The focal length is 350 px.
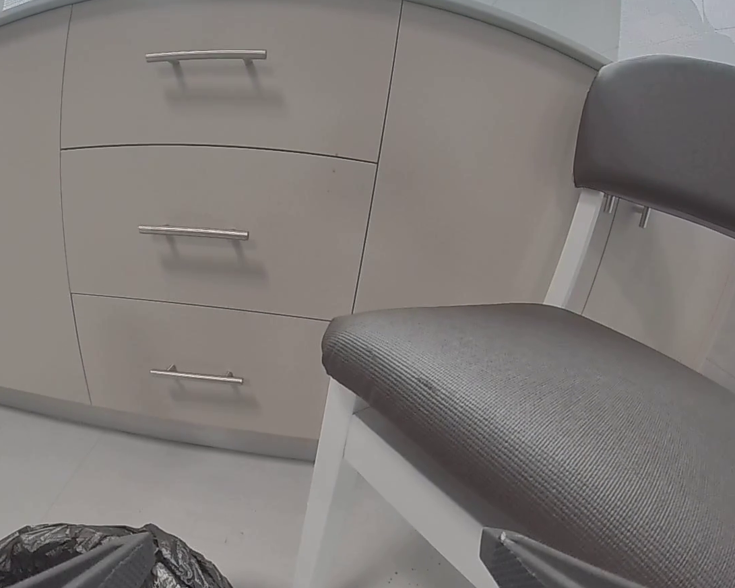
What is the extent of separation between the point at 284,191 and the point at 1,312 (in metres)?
0.558

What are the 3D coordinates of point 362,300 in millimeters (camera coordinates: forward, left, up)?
(500, 6, -9)

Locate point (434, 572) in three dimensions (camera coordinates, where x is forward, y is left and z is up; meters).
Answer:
(0.455, -0.128, -0.441)

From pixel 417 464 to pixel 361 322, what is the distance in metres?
0.086

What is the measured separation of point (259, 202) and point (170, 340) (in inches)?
9.95

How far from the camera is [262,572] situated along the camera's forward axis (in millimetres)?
391

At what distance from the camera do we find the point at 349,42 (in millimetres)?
395

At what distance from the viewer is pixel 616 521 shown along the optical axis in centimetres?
8.7

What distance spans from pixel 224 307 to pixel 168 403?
0.213m

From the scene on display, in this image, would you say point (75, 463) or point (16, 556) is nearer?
point (16, 556)

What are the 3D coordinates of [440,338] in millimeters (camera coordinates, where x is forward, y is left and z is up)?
(187, -39, -23)

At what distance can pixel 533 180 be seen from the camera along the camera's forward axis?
474 mm

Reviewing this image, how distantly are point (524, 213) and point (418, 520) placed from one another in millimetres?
440

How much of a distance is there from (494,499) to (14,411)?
95.9 centimetres

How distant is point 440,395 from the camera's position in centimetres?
14.3

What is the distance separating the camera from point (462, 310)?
26.4 cm

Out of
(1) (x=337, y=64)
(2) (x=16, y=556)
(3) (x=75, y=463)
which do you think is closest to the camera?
(2) (x=16, y=556)

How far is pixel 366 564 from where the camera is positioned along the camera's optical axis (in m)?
0.447

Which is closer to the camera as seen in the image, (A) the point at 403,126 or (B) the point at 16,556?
(B) the point at 16,556

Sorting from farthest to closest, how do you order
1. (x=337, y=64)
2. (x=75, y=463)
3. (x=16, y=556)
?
(x=75, y=463) → (x=337, y=64) → (x=16, y=556)

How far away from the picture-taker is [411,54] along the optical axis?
0.408 metres

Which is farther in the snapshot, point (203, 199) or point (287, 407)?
point (287, 407)

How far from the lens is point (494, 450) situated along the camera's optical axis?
12.0 cm
